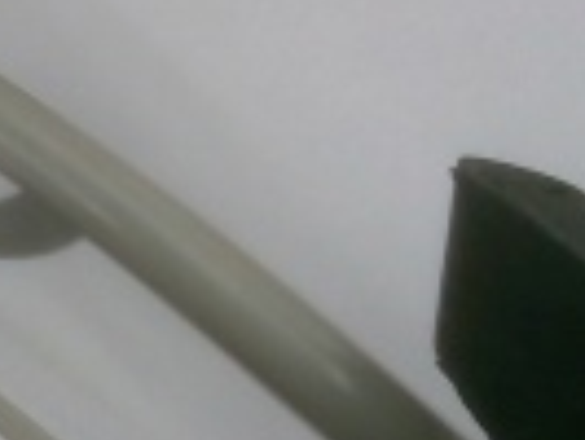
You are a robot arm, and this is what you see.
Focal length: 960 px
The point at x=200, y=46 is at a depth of 356 millimeters.
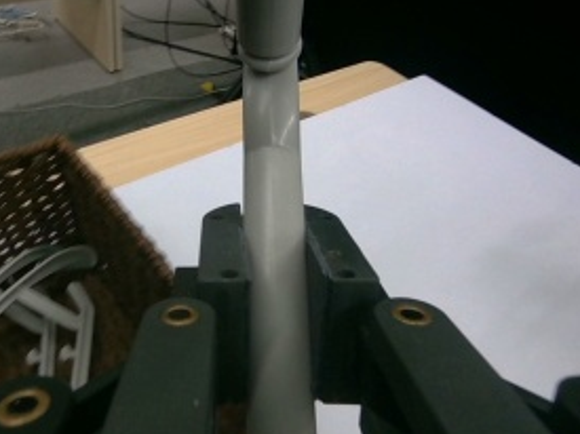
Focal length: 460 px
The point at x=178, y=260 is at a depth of 405 millimeters.
